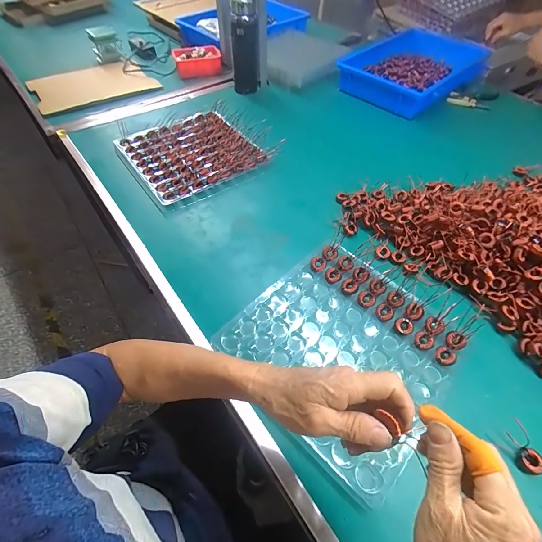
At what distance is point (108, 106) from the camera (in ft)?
2.687

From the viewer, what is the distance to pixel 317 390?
0.818 feet

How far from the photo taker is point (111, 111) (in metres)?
0.822

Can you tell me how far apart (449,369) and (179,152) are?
67.7cm

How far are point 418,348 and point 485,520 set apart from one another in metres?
0.273

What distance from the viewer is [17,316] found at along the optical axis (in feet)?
3.946

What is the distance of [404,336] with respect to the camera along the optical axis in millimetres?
461

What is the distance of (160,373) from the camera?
1.083 feet

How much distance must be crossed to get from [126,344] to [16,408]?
13.5cm

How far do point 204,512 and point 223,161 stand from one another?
64.2cm

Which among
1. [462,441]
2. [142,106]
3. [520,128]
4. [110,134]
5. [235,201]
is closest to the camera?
[462,441]

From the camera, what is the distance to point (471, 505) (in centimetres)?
20.6

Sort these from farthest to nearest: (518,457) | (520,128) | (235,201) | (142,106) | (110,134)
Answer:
(520,128)
(142,106)
(110,134)
(235,201)
(518,457)

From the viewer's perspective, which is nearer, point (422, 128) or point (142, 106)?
point (142, 106)

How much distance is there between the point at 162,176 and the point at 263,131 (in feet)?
0.876

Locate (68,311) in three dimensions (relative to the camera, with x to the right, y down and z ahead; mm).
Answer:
(-826, 164, 1232)

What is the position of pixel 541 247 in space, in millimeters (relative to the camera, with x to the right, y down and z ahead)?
(427, -37, 478)

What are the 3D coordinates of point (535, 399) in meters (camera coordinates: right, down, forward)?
(0.368, 0.178, 0.421)

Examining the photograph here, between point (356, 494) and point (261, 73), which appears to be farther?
point (261, 73)

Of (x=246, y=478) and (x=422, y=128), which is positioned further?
(x=422, y=128)

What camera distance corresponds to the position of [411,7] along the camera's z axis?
4.116 feet

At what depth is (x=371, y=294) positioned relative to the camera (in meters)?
0.493

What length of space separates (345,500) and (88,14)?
1610 millimetres
